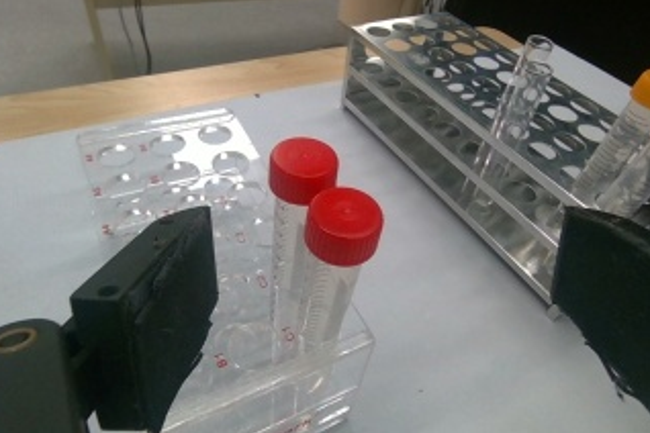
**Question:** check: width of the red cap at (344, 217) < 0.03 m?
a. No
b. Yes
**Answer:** b.

